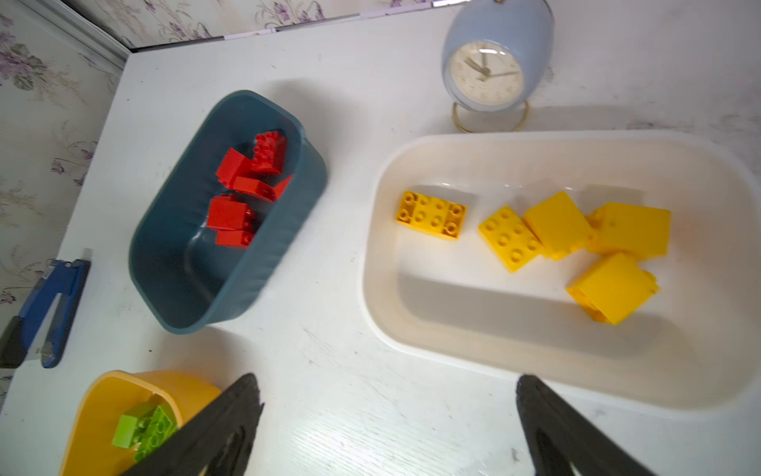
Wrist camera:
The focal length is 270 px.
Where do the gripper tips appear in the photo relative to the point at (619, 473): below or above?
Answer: Above.
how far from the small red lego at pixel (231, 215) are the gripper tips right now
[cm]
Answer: About 29.8cm.
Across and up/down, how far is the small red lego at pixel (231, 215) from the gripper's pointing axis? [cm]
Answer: 18.0cm to the left, 3.6cm down.
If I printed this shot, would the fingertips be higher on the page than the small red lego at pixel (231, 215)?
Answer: No.
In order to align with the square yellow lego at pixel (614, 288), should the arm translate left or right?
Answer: Right.
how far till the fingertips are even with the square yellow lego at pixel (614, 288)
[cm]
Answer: About 9.3cm.
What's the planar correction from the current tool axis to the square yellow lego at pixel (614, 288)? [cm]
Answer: 16.8cm to the right, 3.1cm down.
